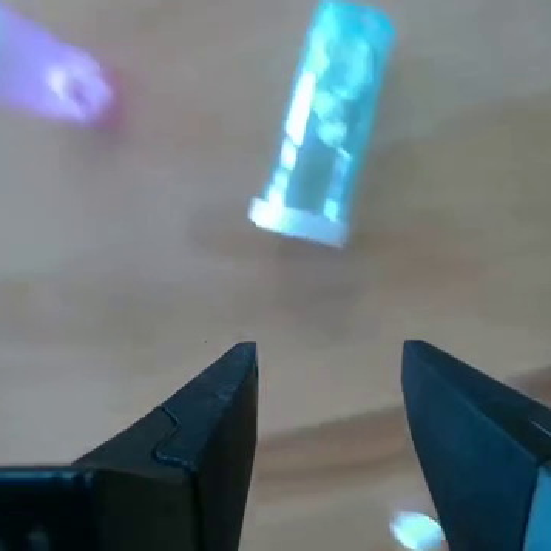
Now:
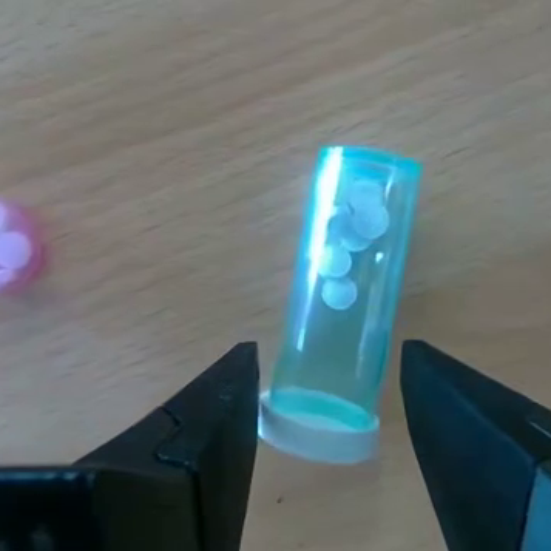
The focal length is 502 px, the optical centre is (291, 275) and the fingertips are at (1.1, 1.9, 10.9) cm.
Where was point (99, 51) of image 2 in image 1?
out of view
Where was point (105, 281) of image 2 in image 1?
[163, 124]
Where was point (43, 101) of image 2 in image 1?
out of view
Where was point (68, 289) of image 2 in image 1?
[138, 131]
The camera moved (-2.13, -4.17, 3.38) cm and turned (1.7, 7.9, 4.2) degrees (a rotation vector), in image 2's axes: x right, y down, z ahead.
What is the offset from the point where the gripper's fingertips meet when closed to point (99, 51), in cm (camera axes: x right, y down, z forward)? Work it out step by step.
Same point in image 1: out of view, so can't triangulate
Depth ≈ 11.5 cm
Right of the camera = (x − centre x) × depth ÷ focal length = (99 − 291) × 11.5 ÷ 502 = -4.4 cm
Down from the camera = (y − centre y) × depth ÷ focal length = (51 − 275) × 11.5 ÷ 502 = -5.1 cm
From the fingertips = (right, down, depth) − fingertips = (-4.4, -5.1, 11.5) − (1.1, 1.9, 10.9) = (-5.5, -7.0, 0.6) cm
Between the fingers? no
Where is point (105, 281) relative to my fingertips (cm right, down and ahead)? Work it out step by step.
Same point in image 1: (163, 124)
Lens distortion: small
Without the rotation = (163, 124) rotated by (-1.7, -7.9, -4.2) degrees = (77, 146)
Shift in y = 146 − 281 = -135 px
Pixels from centre = 146 − 275 = -129 px
Depth = (focal length × move down − pixels from centre × move ahead) ÷ shift = (502 × (-4.17) − (-129) × 3.38) ÷ (-135) = (-2093.34 − (-436.02)) ÷ (-135) = -1657.32 ÷ (-135) = 12.3 cm
Right of the camera = (x − centre x) × depth ÷ focal length = (105 − 291) × 12.3 ÷ 502 = -4.6 cm
Down from the camera = (y − centre y) × depth ÷ focal length = (281 − 275) × 12.3 ÷ 502 = 0.1 cm
From the fingertips = (right, down, depth) − fingertips = (-4.6, 0.1, 12.3) − (1.1, 1.9, 10.9) = (-5.7, -1.8, 1.4) cm
Between the fingers? no
